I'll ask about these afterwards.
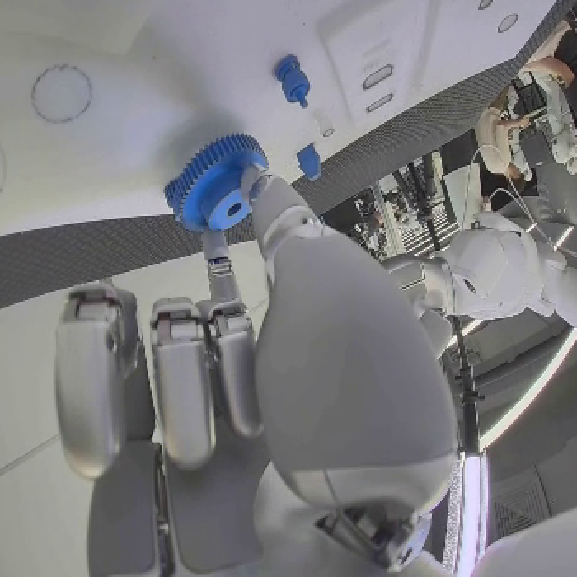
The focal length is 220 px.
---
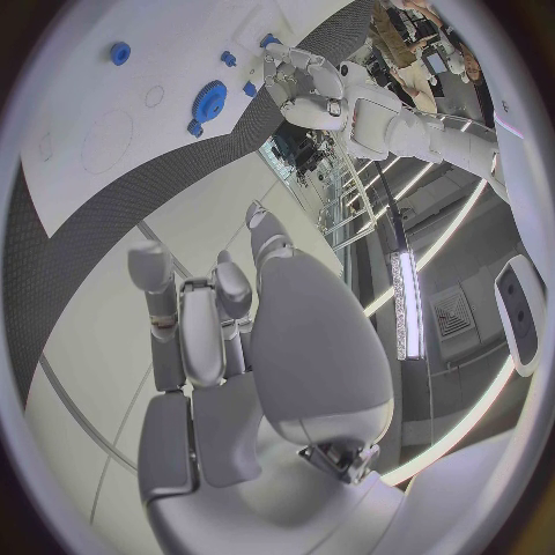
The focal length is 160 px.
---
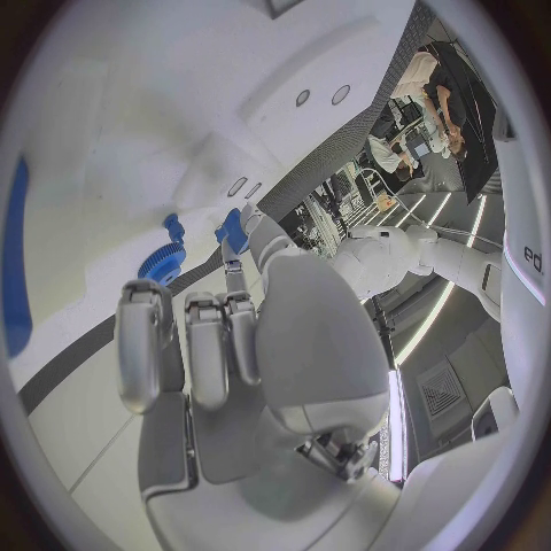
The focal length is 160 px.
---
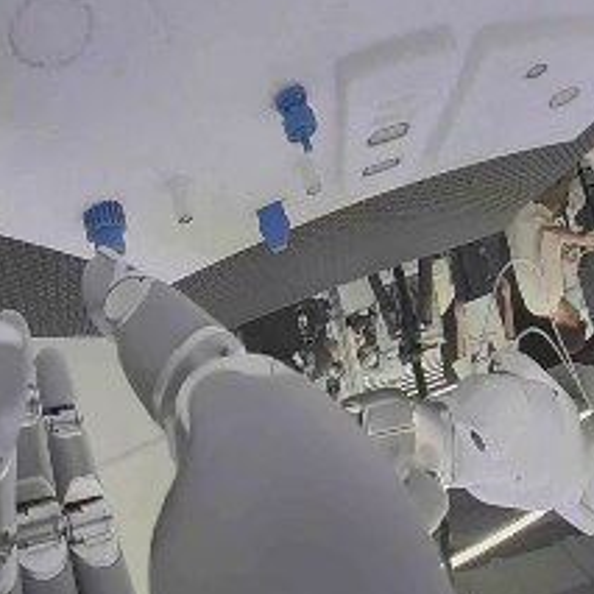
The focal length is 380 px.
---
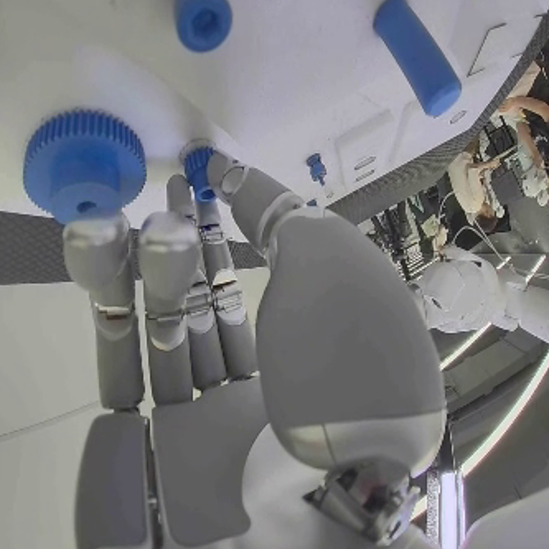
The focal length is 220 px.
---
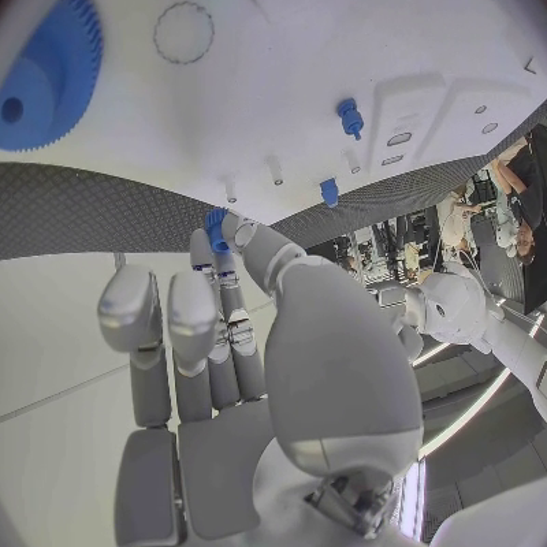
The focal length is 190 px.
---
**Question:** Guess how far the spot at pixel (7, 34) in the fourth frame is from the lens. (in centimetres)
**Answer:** ~7.6 cm

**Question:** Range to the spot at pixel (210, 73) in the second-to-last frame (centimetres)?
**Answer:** ~6.5 cm

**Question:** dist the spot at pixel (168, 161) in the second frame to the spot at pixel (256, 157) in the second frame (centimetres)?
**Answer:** ~132.5 cm

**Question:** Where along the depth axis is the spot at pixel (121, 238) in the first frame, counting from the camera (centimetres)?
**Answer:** ~17.7 cm

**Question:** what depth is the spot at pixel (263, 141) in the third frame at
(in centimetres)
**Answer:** ~11.3 cm

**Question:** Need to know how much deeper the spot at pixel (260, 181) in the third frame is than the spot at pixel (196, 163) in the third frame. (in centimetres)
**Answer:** ~9.4 cm

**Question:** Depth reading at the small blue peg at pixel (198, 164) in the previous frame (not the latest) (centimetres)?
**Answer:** ~10.9 cm

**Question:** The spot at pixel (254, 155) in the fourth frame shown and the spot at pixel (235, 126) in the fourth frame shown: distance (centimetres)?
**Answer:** ~3.0 cm

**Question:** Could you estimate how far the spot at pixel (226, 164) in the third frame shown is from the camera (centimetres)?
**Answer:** ~10.8 cm

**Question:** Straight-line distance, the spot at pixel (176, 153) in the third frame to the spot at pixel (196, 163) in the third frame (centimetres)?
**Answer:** ~2.0 cm

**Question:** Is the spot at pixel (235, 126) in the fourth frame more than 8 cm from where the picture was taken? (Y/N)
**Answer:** Y

